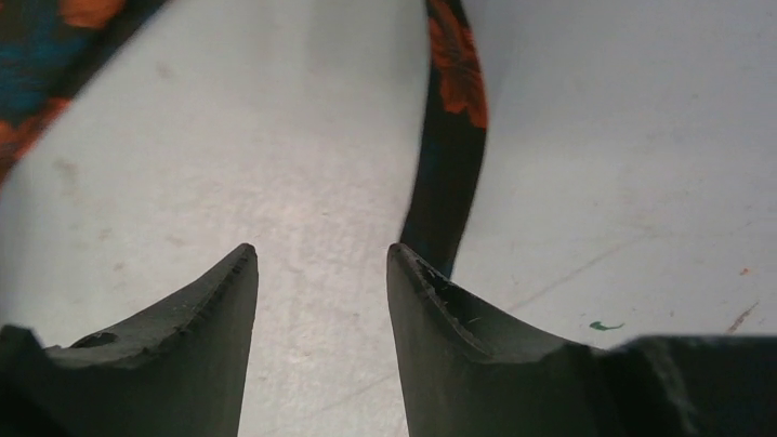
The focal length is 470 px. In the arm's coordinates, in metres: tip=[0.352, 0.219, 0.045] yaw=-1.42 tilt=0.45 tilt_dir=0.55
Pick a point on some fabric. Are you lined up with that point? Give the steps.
Fabric: pixel (29, 4)
Spot straight below the gripper: (340, 195)
Gap right in the picture ≈ -0.101 m
Gap up in the picture ≈ 0.072 m
Picture right, in the arm's axes = (cos(yaw), sin(yaw)) = (cos(-1.42), sin(-1.42)) = (0.150, -0.989)
Picture up, in the arm's axes = (-sin(yaw), cos(yaw)) = (0.989, 0.150)
Move = gap right * picture right + gap up * picture up = -0.101 * (0.150, -0.989) + 0.072 * (0.989, 0.150) = (0.056, 0.111) m
New position = tip + move = (0.352, 0.219) + (0.056, 0.111) = (0.408, 0.330) m
Length of the move = sqrt(0.056^2 + 0.111^2) = 0.124 m
Lined up (within 0.02 m)? 0.124 >= 0.02, so no
